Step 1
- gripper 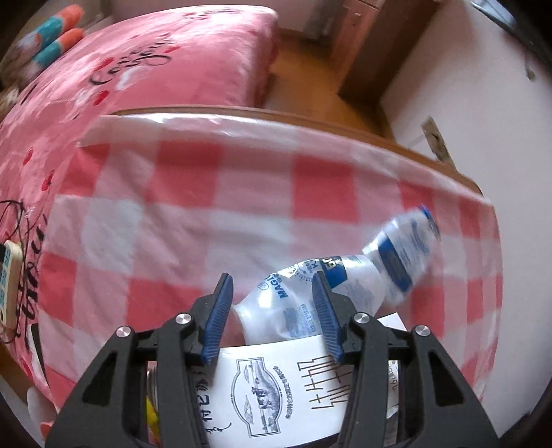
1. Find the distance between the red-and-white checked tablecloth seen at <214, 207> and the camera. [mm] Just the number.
146
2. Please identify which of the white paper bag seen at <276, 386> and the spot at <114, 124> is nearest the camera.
white paper bag seen at <276, 386>
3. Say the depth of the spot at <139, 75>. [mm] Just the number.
321
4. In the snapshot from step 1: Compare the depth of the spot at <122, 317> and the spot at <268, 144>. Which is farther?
spot at <268, 144>
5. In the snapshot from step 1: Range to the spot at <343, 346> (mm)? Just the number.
68
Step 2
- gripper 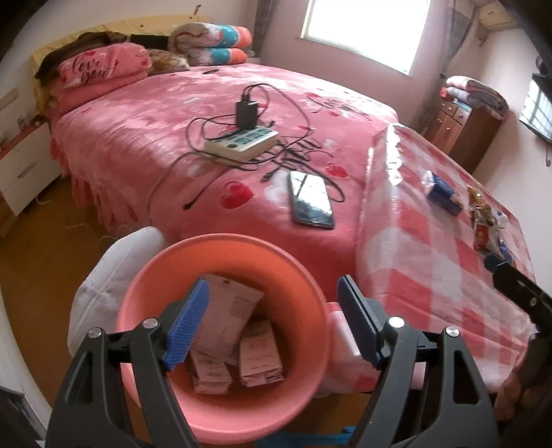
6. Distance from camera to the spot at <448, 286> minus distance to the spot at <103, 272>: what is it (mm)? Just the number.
-43
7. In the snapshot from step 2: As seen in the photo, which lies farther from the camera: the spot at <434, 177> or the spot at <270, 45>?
spot at <270, 45>
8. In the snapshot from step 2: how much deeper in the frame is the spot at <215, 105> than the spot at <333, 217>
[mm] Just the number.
305
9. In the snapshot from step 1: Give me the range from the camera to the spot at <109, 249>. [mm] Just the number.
122
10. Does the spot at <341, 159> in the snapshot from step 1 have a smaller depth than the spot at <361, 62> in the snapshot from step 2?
Yep
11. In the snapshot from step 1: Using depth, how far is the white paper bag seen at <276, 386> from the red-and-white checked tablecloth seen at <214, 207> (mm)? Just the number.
119
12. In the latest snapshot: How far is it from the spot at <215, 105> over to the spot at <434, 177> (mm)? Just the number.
673
